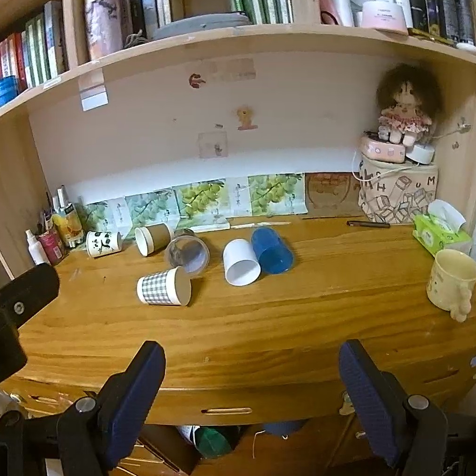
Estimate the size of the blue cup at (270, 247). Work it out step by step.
Physical size ≈ 10.6 cm
Endpoints: (260, 227), (282, 272)
Size in pixels = √((282 − 260)² + (272 − 227)²) = 50 px
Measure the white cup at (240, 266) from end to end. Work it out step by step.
Physical size ≈ 9.4 cm
Endpoints: (230, 241), (247, 284)
Size in pixels = √((247 − 230)² + (284 − 241)²) = 46 px
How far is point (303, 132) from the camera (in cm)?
68.7
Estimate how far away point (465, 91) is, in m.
0.42
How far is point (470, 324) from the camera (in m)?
0.40
